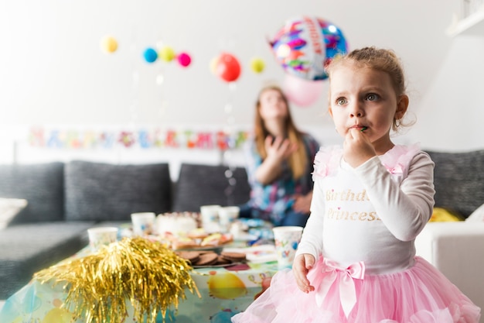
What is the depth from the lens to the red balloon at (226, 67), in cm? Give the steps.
Edge pixels: (228, 52), (228, 82)
Physical span parallel to the image plane ~ 16.5 cm
Span in the image = 82 - 52 = 30 px
Focal length ~ 460 px
Depth = focal length * physical span / span in the image = 460 * 16.5 / 30 = 253.0 cm
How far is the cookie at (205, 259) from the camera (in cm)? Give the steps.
Edge pixels: (195, 262), (217, 258)
Physical span parallel to the image plane ~ 6.6 cm
Span in the image = sqrt((217 - 195)**2 + (262 - 258)**2) = 22 px
Depth = focal length * physical span / span in the image = 460 * 6.6 / 22 = 138.0 cm
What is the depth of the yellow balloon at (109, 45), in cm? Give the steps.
Edge pixels: (109, 36), (109, 53)
Physical span parallel to the image plane ~ 10.3 cm
Span in the image = 53 - 36 = 17 px
Depth = focal length * physical span / span in the image = 460 * 10.3 / 17 = 278.7 cm
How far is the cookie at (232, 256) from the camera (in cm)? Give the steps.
Edge pixels: (219, 256), (246, 257)
Physical span parallel to the image plane ~ 8.0 cm
Span in the image = sqrt((246 - 219)**2 + (257 - 256)**2) = 27 px
Depth = focal length * physical span / span in the image = 460 * 8.0 / 27 = 136.3 cm
